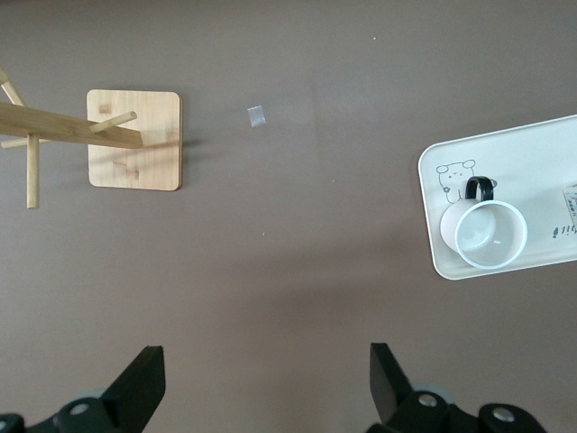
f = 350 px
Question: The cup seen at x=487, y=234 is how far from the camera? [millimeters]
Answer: about 559 millimeters

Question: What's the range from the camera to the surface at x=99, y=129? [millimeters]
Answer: about 454 millimeters

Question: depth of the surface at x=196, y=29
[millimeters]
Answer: about 560 millimeters

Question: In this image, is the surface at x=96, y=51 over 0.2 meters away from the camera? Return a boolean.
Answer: true

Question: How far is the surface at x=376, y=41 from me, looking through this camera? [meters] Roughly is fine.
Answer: about 0.54 meters

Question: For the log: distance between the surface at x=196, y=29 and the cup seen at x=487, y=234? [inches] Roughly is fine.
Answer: about 23 inches

